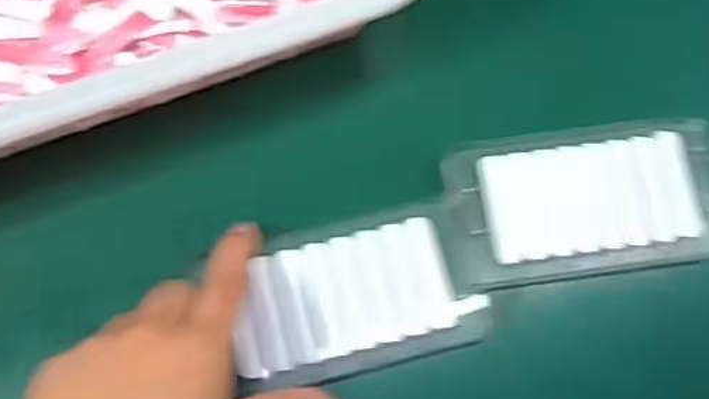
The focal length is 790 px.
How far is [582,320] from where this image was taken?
0.355 m

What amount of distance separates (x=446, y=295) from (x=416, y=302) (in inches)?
0.54

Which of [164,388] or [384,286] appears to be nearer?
[164,388]

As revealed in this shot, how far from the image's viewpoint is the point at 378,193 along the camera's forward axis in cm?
41.6

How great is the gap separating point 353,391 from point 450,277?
0.066 m

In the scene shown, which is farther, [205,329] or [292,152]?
[292,152]

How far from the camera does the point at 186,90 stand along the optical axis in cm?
37.7

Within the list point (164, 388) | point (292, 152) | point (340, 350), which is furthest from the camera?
point (292, 152)

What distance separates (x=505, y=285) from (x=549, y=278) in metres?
0.021

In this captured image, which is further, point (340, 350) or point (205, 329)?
point (340, 350)

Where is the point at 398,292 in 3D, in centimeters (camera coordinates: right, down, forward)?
(2.0, 4.2, 35.1)

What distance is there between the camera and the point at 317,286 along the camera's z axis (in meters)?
0.350

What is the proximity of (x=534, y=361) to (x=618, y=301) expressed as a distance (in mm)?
49

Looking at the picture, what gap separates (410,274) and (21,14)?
8.35 inches

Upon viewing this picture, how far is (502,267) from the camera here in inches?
13.99

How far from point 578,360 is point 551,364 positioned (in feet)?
0.042

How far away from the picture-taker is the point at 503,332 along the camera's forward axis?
350mm

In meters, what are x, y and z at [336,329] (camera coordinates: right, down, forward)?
(-0.008, 0.057, 0.346)

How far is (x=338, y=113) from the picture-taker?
40.4 cm

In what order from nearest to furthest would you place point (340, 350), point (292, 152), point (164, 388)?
point (164, 388) → point (340, 350) → point (292, 152)

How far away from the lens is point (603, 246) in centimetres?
35.5

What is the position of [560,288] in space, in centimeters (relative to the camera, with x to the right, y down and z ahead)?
(9.3, 4.0, 35.4)

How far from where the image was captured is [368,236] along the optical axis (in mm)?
359
